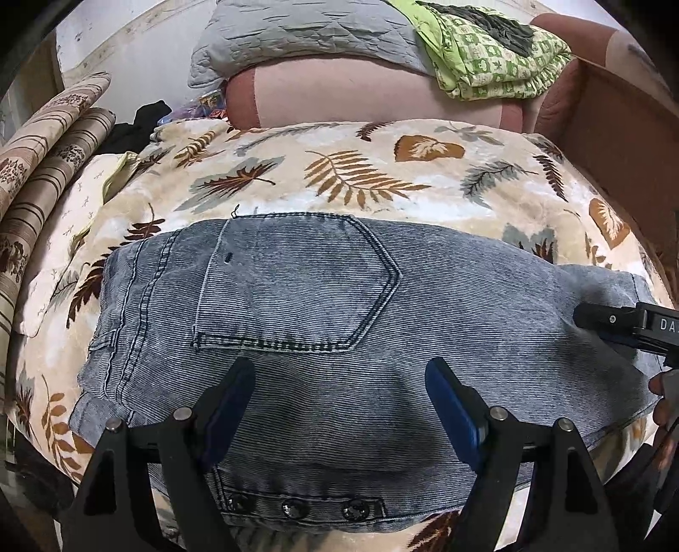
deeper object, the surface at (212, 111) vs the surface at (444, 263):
The surface at (212, 111).
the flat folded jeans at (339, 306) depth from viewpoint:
16.4 cm.
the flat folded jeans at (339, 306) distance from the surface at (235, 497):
13.5 cm.
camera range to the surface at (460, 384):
8.7 cm.
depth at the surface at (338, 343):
15.4 cm.
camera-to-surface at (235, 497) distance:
10.4 cm.
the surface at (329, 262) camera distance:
17.4 cm.
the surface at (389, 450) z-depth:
11.9 cm.
